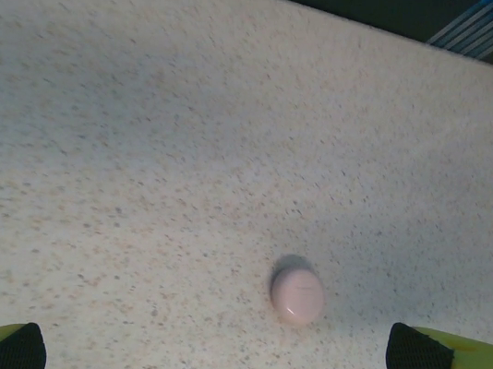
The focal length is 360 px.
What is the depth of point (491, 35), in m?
0.515
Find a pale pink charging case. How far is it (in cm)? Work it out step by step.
Pixel: (297, 295)
Opposite edges: (297, 267), (297, 325)
Apparent size = 325 - 267 = 58 px
Physical size ~ 4.8 cm
Distance from the camera = focal length * physical size / apparent size = 360 * 4.8 / 58 = 29.8 cm
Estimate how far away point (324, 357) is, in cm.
31.9
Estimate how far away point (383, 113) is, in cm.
44.2
